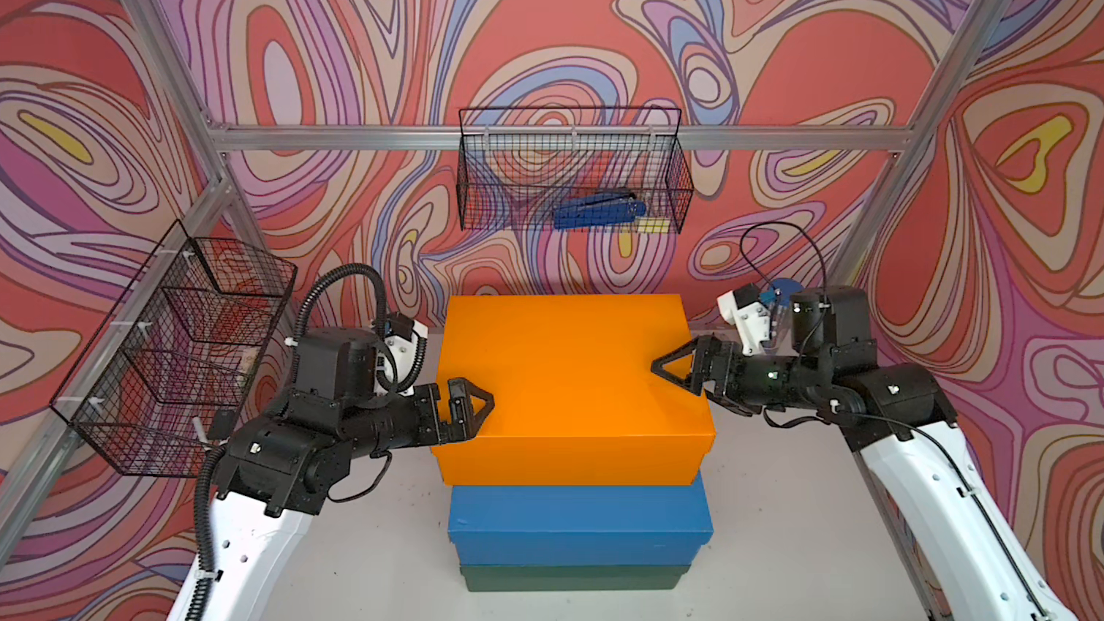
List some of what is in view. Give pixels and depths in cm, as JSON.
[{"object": "blue stapler in basket", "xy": [626, 208], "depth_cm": 87.9}, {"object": "green shoebox", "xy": [504, 578], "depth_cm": 79.6}]
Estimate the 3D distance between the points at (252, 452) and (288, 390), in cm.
6.7
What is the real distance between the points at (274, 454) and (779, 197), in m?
0.996
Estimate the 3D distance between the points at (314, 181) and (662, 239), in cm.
68.3
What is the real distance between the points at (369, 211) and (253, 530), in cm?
78.7
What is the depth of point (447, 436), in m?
0.568
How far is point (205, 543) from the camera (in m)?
0.394
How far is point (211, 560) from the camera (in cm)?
39.5
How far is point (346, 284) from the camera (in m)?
1.174
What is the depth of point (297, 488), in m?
0.414
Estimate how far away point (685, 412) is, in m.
0.633
